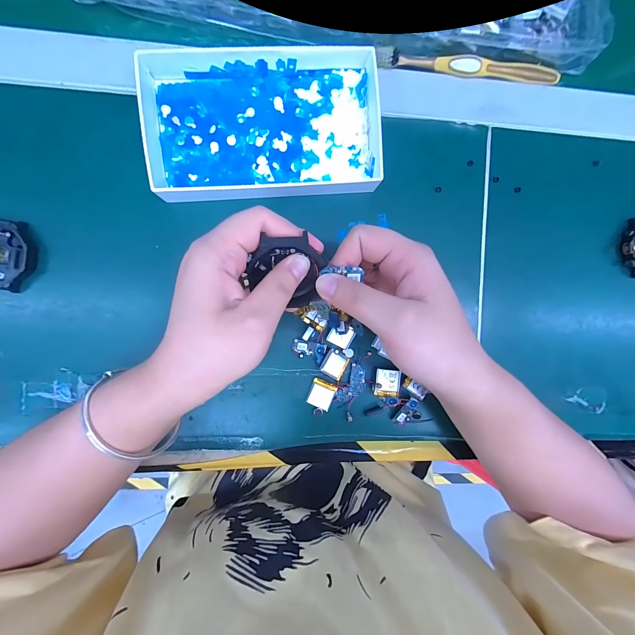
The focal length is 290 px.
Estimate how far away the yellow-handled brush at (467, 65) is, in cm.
25.3
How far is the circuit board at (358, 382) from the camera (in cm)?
25.6
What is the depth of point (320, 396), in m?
0.25
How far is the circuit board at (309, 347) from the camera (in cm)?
25.1
